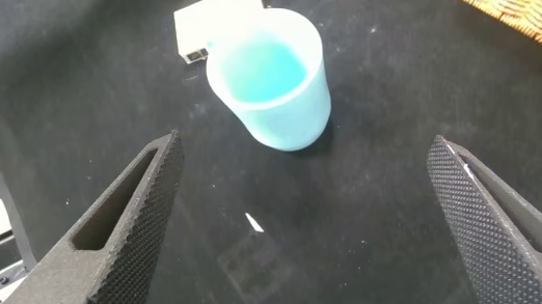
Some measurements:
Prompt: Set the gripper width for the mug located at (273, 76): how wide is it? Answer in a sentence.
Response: A grasp on the mug located at (273, 76) requires a jaw opening of about 0.07 m.

